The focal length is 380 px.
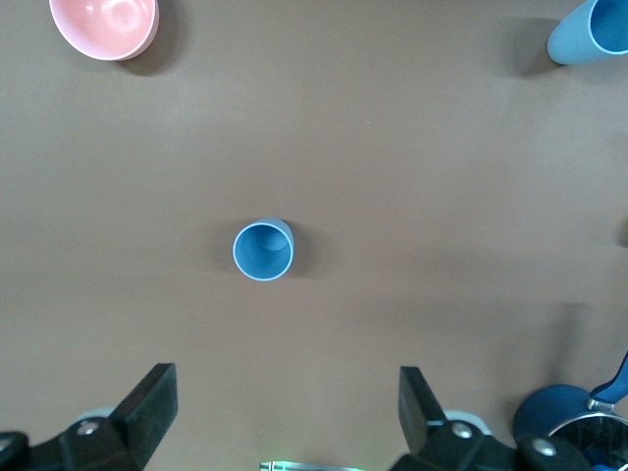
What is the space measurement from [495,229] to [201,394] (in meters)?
0.569

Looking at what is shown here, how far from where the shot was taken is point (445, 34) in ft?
1.739

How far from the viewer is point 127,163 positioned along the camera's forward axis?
580mm

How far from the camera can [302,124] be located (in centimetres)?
56.1

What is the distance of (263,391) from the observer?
0.664 meters

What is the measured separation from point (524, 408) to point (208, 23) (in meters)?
0.791

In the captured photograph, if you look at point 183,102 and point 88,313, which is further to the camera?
point 88,313

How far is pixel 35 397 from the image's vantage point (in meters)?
0.676

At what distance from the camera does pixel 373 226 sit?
1.947 ft

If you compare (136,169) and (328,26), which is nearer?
(328,26)

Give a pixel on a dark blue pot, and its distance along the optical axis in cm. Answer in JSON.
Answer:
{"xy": [554, 421], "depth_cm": 57.8}

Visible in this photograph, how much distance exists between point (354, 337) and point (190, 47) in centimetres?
51.2

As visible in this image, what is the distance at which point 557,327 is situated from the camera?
62.4cm

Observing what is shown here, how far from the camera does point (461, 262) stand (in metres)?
0.603

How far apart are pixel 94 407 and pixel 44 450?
708 mm

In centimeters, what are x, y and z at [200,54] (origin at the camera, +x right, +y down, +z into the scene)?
(-16.7, -26.3, 54.3)

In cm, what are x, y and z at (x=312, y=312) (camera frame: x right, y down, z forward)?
(-0.6, 12.5, 62.8)

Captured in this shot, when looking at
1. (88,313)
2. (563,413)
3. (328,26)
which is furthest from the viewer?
(88,313)
